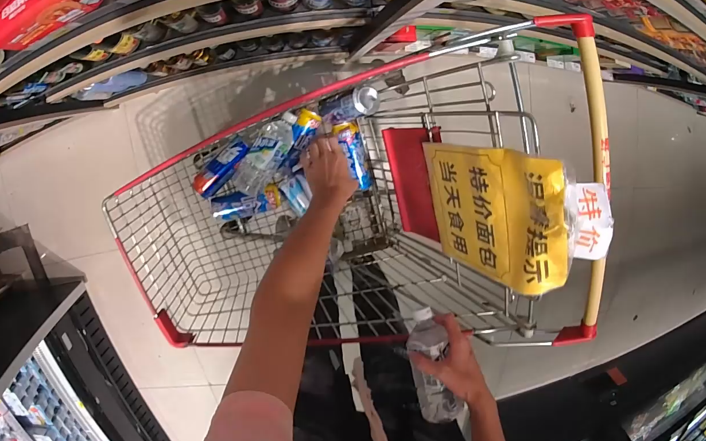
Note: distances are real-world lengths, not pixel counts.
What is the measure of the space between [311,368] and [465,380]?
1.051 feet

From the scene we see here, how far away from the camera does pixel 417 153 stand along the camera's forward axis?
0.629 metres

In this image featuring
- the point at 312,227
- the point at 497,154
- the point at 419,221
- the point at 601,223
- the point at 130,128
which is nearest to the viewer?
the point at 601,223

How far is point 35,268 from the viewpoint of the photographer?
1.207 m

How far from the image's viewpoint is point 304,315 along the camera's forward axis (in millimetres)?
404

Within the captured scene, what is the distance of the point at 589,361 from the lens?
6.146 feet

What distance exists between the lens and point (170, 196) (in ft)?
2.561

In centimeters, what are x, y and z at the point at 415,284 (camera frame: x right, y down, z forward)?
(13.7, 13.4, 74.5)

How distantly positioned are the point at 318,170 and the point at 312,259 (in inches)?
9.80

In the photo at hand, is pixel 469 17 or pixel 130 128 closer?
pixel 469 17

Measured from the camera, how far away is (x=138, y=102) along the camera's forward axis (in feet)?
3.559

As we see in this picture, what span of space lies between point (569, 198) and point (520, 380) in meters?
2.007

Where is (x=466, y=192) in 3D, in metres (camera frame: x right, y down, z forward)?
(0.175, -0.047, 0.528)

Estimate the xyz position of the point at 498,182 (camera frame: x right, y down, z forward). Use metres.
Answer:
(0.201, -0.056, 0.459)

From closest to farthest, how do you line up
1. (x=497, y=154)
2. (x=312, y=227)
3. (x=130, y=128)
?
(x=497, y=154) → (x=312, y=227) → (x=130, y=128)

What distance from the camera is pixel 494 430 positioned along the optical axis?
1.403 ft

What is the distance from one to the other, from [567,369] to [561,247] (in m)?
2.139

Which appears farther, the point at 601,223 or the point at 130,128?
the point at 130,128

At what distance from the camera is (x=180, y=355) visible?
1.473 meters

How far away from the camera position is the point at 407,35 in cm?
88.1

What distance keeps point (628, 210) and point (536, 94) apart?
1091 millimetres

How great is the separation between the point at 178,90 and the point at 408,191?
943 millimetres
